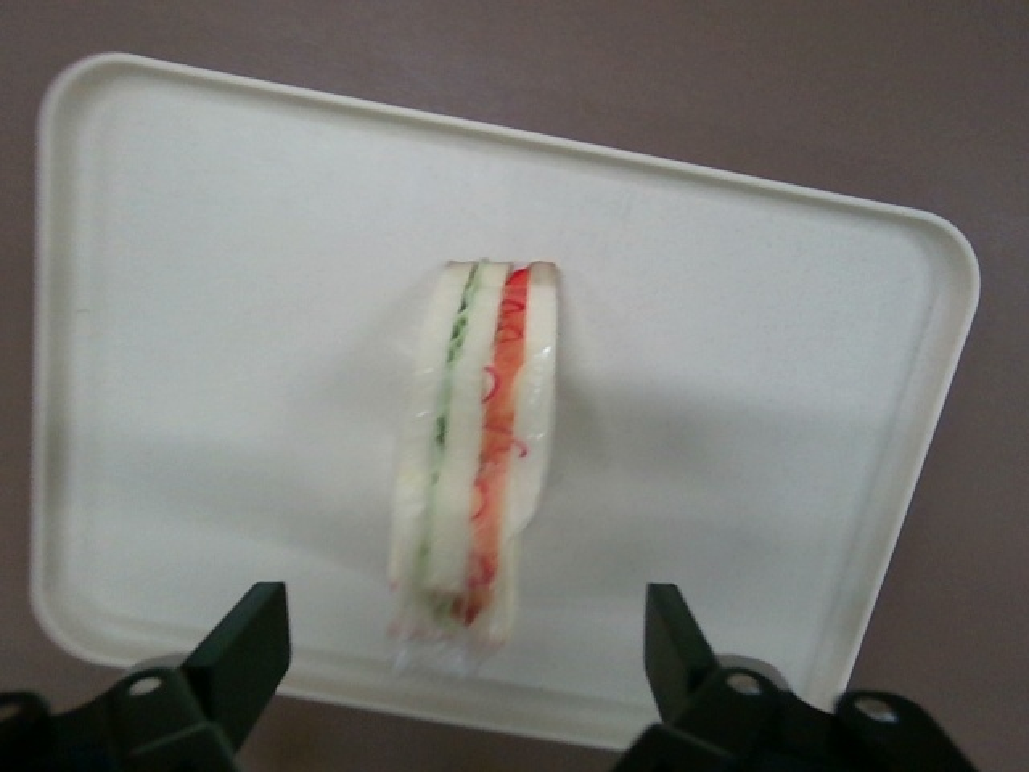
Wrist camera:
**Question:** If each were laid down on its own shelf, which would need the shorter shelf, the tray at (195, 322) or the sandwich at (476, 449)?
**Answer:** the sandwich

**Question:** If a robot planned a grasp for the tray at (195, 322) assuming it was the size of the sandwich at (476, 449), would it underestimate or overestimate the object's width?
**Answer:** underestimate

